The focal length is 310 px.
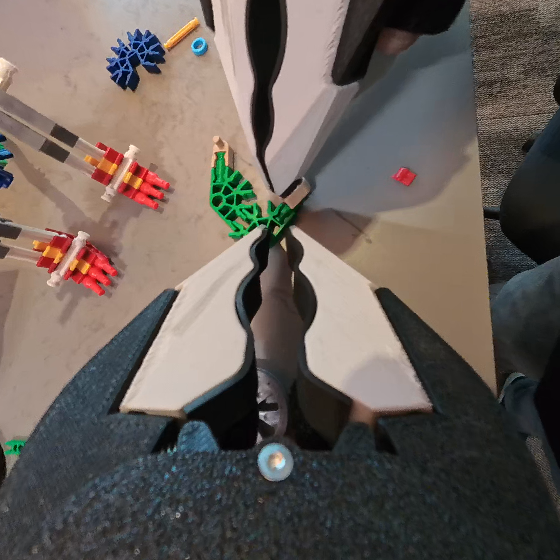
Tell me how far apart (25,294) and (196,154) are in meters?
0.136

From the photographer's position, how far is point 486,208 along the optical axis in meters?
0.915

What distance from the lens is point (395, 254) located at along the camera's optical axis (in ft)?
0.465

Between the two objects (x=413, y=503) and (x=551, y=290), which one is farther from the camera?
(x=551, y=290)

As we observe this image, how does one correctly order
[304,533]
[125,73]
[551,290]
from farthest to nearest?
[551,290]
[125,73]
[304,533]

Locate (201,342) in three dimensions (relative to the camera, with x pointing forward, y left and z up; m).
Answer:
(0.079, 0.020, -0.015)

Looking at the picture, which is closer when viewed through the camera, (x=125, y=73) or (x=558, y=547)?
(x=558, y=547)

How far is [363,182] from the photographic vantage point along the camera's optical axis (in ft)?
0.487

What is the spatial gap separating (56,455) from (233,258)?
6.9 centimetres

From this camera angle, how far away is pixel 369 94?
0.497 feet

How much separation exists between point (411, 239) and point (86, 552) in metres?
0.141

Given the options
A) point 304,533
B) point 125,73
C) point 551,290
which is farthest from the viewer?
point 551,290

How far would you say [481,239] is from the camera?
133mm

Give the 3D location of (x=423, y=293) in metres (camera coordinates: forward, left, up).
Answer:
(0.137, -0.063, -0.005)

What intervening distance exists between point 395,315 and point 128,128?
7.51 inches

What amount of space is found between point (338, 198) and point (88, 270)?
140mm

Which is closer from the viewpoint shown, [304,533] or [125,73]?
[304,533]

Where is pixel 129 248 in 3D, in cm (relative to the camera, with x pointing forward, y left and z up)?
(17.7, 8.6, 1.9)

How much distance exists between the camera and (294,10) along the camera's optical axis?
0.271ft

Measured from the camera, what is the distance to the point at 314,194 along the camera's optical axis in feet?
0.504

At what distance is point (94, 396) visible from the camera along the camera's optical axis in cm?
6.7

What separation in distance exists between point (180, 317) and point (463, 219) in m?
0.125

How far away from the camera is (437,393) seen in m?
0.067
